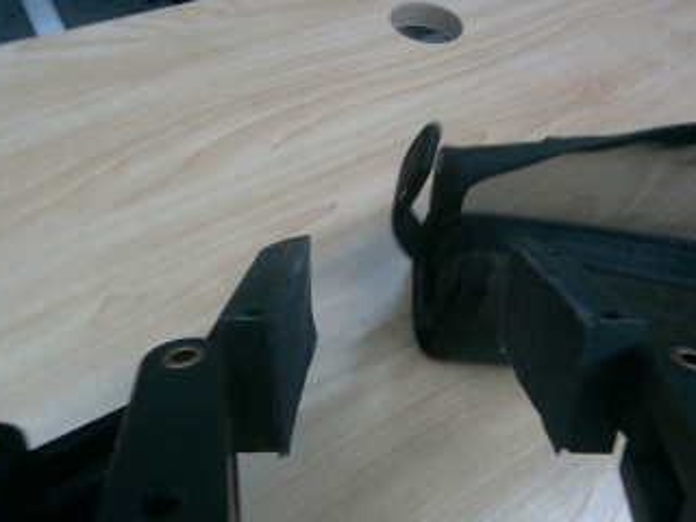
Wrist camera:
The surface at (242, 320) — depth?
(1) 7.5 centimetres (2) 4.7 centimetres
1
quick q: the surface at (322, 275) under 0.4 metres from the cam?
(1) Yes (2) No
1
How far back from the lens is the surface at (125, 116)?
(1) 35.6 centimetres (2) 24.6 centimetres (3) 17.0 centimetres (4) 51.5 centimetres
2
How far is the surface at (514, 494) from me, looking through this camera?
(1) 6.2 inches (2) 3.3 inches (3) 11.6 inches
1
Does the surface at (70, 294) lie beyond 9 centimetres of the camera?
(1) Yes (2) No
1
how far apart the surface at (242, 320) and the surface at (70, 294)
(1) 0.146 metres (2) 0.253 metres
1
